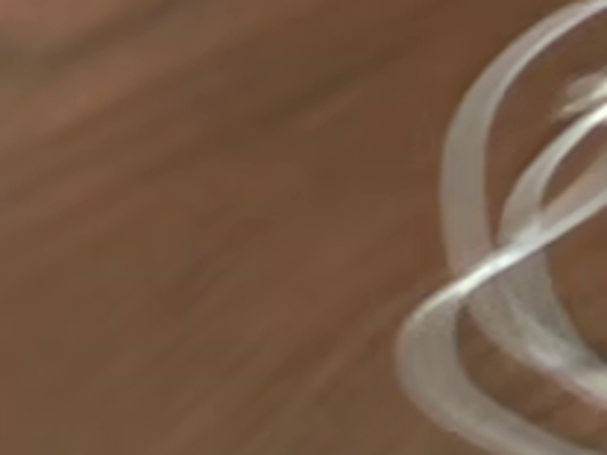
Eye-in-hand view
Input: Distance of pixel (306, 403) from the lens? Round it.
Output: 31 centimetres
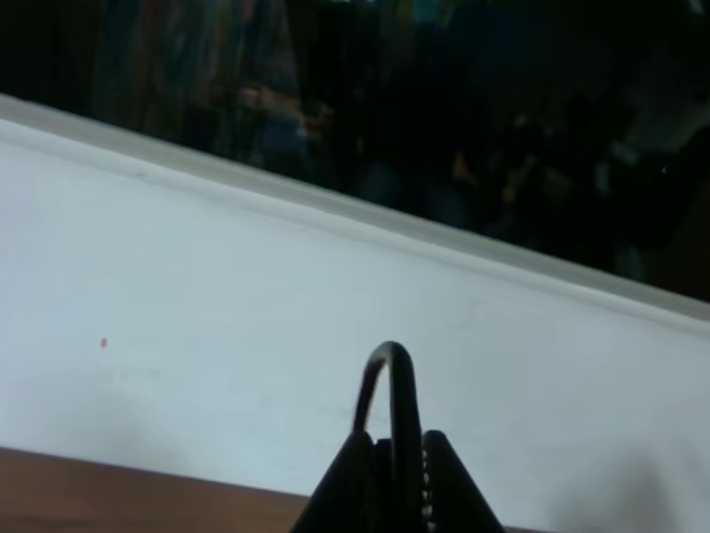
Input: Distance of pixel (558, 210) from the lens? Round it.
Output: 83 centimetres
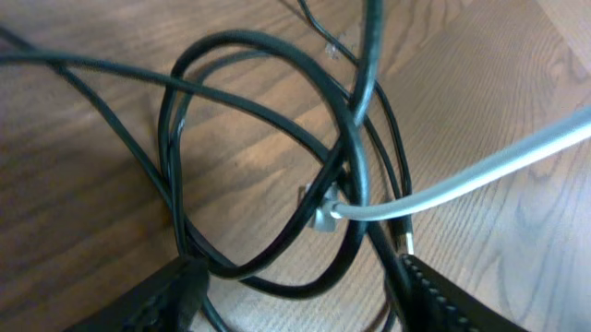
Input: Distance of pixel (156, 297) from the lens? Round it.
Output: 7 centimetres
